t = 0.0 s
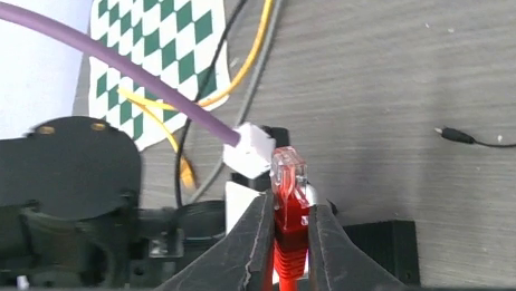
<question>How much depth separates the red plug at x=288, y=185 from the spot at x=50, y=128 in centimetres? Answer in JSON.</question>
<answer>{"result_cm": 8.7}</answer>
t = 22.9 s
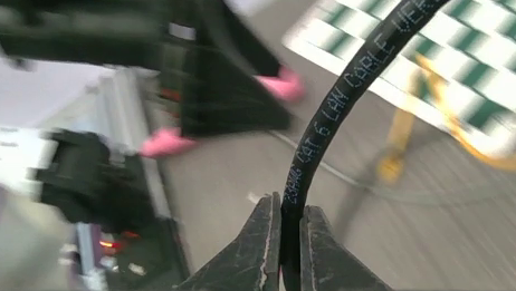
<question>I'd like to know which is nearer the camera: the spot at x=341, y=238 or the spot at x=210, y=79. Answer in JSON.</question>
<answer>{"result": "spot at x=210, y=79"}</answer>
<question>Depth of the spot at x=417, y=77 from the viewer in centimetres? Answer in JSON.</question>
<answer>{"result_cm": 52.9}</answer>
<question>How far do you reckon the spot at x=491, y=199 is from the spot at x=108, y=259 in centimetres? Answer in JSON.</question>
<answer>{"result_cm": 45.0}</answer>
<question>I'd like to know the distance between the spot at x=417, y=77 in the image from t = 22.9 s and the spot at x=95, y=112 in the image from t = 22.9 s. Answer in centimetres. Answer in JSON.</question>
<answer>{"result_cm": 51.5}</answer>
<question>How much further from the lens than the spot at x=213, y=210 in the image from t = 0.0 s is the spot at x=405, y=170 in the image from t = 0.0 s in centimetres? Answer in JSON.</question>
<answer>{"result_cm": 5.7}</answer>
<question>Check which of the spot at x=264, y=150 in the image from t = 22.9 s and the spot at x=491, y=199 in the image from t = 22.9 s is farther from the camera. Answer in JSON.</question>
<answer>{"result": "spot at x=264, y=150 in the image from t = 22.9 s"}</answer>
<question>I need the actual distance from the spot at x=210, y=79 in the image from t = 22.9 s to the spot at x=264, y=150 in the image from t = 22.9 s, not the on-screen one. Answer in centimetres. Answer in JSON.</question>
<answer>{"result_cm": 28.5}</answer>
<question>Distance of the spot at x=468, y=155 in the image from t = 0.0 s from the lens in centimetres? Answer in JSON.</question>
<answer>{"result_cm": 31.7}</answer>
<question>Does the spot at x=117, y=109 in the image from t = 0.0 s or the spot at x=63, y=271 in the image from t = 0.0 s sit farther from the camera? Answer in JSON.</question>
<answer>{"result": "spot at x=117, y=109 in the image from t = 0.0 s"}</answer>
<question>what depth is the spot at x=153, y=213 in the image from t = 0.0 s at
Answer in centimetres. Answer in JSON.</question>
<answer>{"result_cm": 28.5}</answer>
